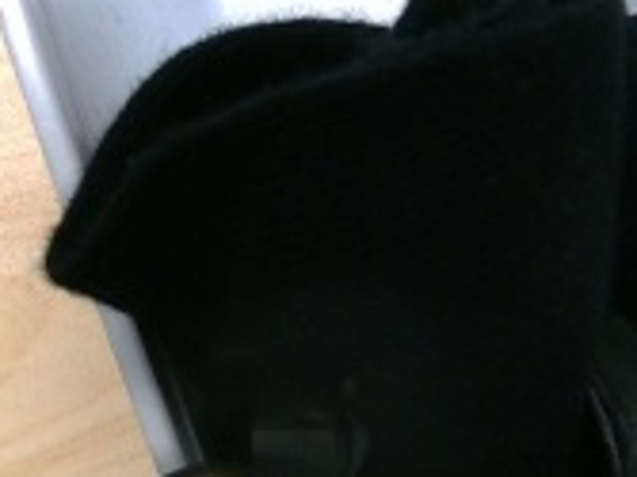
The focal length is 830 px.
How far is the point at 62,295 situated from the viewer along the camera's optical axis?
15.3 centimetres

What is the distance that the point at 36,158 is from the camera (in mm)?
149

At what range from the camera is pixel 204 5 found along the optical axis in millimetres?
142

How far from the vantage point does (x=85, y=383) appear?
0.16 m

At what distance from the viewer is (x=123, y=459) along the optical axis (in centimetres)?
15.9

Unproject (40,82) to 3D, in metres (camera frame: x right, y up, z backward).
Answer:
(-0.022, 0.012, -0.070)

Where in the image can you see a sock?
(455, 291)

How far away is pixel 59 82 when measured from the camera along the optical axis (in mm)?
69

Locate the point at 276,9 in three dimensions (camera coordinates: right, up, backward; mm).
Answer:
(-7, 38, -143)

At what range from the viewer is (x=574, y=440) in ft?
0.25

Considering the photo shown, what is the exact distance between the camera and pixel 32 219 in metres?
0.15
